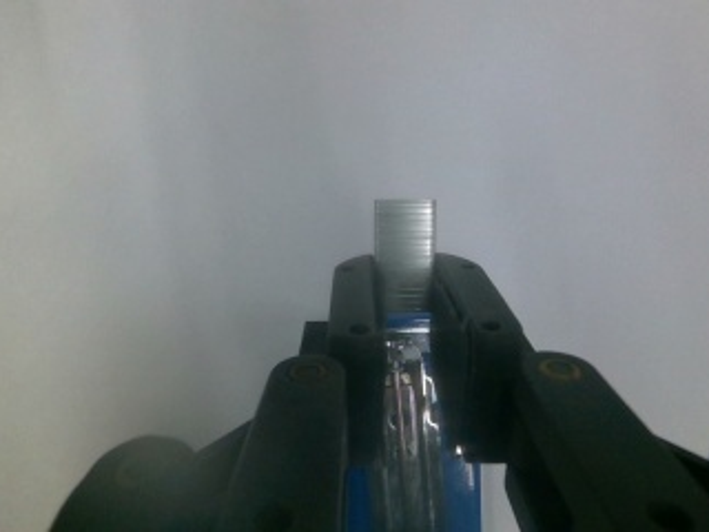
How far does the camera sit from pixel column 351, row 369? From the viewpoint of this photo, pixel column 351, row 369 is 74 millimetres away.
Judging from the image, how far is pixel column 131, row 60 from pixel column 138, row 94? In the real scene, pixel column 131, row 60 and pixel column 138, row 94 are separated by 13 millimetres, point to point.
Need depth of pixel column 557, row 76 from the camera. The depth of pixel column 557, row 76 is 177 millimetres.
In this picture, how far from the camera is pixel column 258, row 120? The range from the camera to pixel column 258, row 120 is 180 millimetres.
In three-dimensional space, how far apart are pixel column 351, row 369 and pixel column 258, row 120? The Euclidean distance from pixel column 351, row 369 to pixel column 258, row 120 measures 132 millimetres.
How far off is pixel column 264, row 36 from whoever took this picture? The photo places pixel column 264, row 36 at a depth of 180 millimetres.
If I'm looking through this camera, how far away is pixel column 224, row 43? In camera coordinates, pixel column 224, row 43 has a depth of 180 millimetres.
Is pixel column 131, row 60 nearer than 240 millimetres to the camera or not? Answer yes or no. yes
